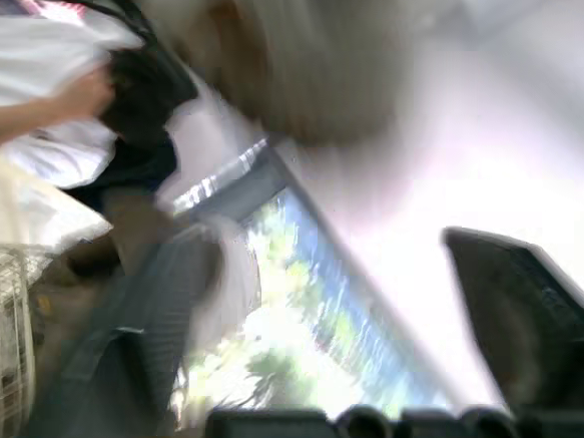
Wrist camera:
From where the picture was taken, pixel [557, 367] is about 6.7cm away.
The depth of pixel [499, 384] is 7.9cm.
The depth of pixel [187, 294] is 8.7cm.
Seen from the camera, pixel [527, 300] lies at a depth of 7.3cm.
